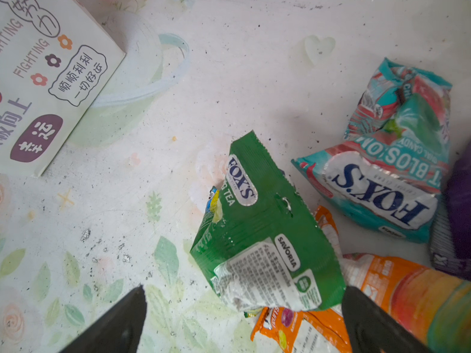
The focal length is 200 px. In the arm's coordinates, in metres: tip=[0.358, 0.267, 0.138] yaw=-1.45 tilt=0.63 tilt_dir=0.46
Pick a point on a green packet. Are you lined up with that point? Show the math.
Green packet: pixel (261, 230)
Spot straight below the gripper: (253, 279)
Error right in the image ≈ 0.004 m
Error up in the image ≈ 0.027 m
Image right, in the arm's axes = (cos(yaw), sin(yaw)) = (cos(-1.45), sin(-1.45)) = (0.121, -0.993)
Image up, in the arm's axes = (-sin(yaw), cos(yaw)) = (0.993, 0.121)
Move = error right × image right + error up × image up = 0.004 × (0.121, -0.993) + 0.027 × (0.993, 0.121) = (0.027, -0.001) m
Goal = tip + move = (0.358, 0.267) + (0.027, -0.001) = (0.385, 0.266) m
Distance to move = √(0.027² + (-0.001)²) = 0.027 m
Lined up (within 0.02 m)? 0.027 ≥ 0.02, so no
